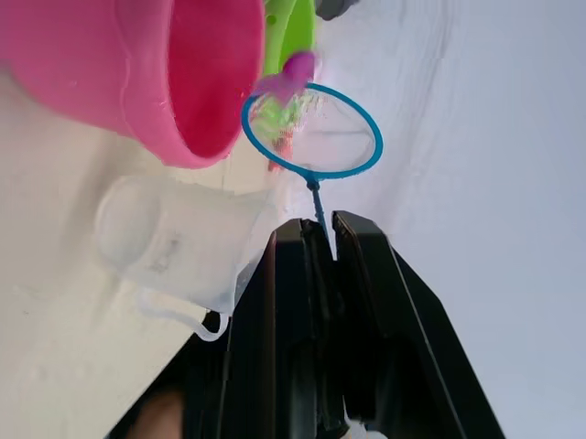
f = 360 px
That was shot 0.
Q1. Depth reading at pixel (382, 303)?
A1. Looking through the camera, pixel (382, 303) is about 6.1 cm away.

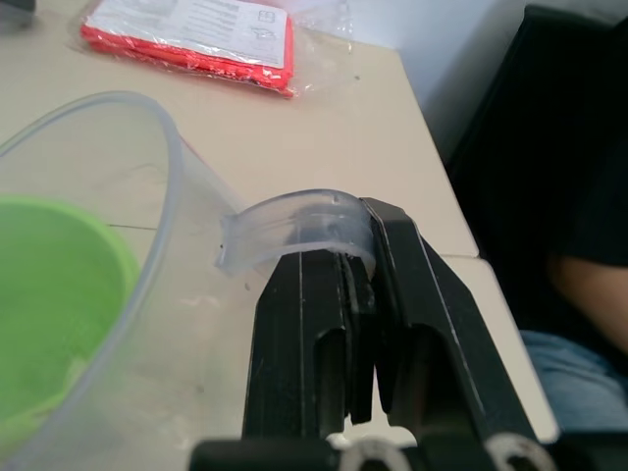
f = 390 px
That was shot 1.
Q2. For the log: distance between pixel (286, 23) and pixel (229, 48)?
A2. The direct distance between pixel (286, 23) and pixel (229, 48) works out to 10.6 cm.

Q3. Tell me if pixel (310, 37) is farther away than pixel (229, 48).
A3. yes

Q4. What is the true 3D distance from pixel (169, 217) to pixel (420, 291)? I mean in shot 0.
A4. Taking depth into account, pixel (169, 217) and pixel (420, 291) are 21.2 cm apart.

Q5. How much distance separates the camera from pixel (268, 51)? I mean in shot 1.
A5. From the lens, pixel (268, 51) is about 41.9 cm away.

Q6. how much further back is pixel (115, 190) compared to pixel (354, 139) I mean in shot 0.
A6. The depth gap between pixel (354, 139) and the farther pixel (115, 190) is 4.7 cm.

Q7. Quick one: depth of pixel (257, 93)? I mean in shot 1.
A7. In camera coordinates, pixel (257, 93) has a depth of 40.3 cm.

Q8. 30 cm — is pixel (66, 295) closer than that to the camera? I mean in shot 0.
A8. yes

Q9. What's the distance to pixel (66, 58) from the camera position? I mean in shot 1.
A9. The camera sees pixel (66, 58) at a depth of 35.2 cm.

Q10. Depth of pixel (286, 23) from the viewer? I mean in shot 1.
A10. The range from the camera to pixel (286, 23) is 46.9 cm.

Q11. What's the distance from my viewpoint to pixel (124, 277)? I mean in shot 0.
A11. Pixel (124, 277) appears at a camera distance of 26.4 cm.

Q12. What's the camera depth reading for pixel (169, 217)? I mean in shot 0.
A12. From where the picture was taken, pixel (169, 217) is about 24.7 cm away.

